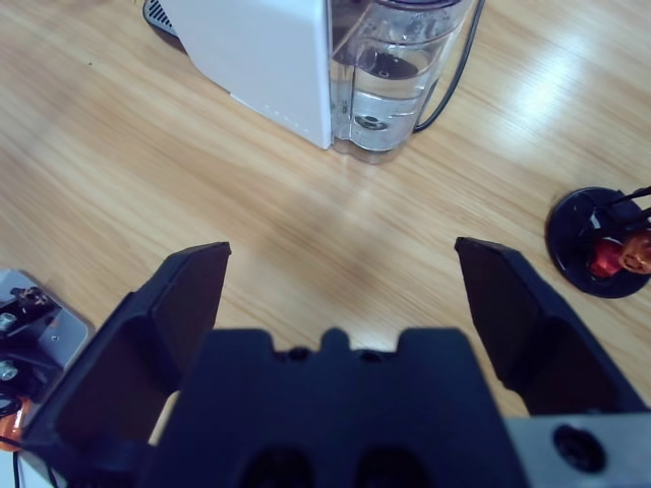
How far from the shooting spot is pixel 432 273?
0.291m

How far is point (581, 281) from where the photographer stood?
0.281 m

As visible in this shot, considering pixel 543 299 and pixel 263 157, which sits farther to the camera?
pixel 263 157

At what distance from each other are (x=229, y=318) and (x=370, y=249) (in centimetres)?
15.0

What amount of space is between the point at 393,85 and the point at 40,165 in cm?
36.9

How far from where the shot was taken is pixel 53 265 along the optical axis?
292 millimetres

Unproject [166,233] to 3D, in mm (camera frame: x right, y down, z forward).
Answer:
(-165, -25, 298)

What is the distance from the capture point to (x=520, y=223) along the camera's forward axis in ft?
0.983

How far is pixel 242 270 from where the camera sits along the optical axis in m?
0.292

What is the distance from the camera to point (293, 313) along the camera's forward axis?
0.933ft

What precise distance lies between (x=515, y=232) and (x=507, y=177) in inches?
2.29

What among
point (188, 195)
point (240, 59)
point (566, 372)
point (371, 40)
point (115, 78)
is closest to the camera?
point (566, 372)

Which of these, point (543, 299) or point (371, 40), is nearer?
point (543, 299)

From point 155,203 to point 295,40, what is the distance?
0.208 metres

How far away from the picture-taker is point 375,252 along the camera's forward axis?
11.61 inches

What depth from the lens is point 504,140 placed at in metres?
0.316

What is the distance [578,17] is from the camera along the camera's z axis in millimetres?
344

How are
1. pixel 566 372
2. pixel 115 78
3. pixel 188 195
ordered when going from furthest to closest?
pixel 115 78
pixel 188 195
pixel 566 372

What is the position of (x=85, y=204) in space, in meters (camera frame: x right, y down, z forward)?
(-0.252, -0.054, 0.304)

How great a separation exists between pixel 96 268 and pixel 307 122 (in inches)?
9.78

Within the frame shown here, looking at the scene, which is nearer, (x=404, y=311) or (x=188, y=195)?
(x=404, y=311)

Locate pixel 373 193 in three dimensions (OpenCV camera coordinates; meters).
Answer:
(0.040, -0.065, 0.306)

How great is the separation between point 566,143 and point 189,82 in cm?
40.9
